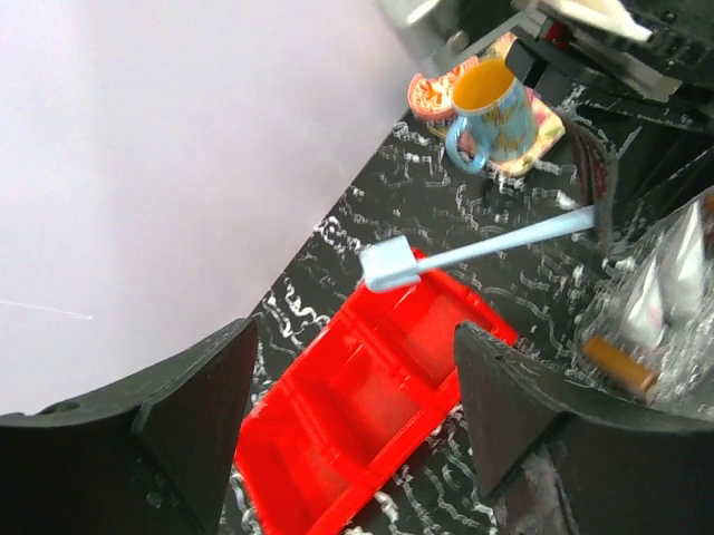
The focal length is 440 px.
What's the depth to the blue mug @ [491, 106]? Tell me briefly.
About 51.2 cm from the camera.
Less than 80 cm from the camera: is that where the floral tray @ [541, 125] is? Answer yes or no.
yes
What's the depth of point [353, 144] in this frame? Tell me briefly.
74.3 cm.
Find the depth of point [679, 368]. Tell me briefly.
Close to 36.8 cm.
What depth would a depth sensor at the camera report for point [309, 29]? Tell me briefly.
Its depth is about 60.4 cm.
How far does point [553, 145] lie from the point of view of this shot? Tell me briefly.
Roughly 58.2 cm from the viewpoint.
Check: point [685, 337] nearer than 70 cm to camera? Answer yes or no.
yes
